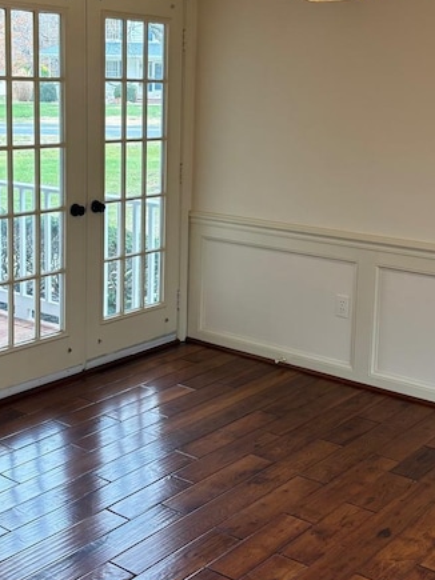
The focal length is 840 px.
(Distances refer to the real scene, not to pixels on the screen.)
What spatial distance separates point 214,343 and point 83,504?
2.10 m

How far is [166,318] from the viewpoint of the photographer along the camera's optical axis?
5.24 m

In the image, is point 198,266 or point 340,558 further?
point 198,266

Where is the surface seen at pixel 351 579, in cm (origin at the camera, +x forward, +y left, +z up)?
(290, -44, -95)

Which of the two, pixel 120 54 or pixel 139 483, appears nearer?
pixel 139 483

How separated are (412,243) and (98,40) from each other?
196 cm

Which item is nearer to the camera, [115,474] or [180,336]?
[115,474]

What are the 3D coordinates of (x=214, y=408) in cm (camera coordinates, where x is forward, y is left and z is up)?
(430, 2, -59)

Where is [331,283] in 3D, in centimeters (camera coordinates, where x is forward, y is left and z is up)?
(471, -63, 4)

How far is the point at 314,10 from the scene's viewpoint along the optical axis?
4470mm

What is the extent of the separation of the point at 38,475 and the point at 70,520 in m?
0.40

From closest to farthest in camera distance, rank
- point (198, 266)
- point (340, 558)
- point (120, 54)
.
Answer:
point (340, 558) → point (120, 54) → point (198, 266)

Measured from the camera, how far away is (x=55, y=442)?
384cm

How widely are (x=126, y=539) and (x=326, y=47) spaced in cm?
276

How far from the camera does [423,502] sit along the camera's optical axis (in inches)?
135

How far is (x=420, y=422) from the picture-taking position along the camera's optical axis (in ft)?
13.9

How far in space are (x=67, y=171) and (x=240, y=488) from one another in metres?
1.87

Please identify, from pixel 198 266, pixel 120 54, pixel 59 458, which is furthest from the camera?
pixel 198 266

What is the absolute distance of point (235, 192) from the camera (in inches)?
198

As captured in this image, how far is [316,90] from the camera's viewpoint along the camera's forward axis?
4.55m

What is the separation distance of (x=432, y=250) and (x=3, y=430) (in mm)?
2275

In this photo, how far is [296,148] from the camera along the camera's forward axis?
4.70 meters

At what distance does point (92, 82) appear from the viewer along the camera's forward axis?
171 inches
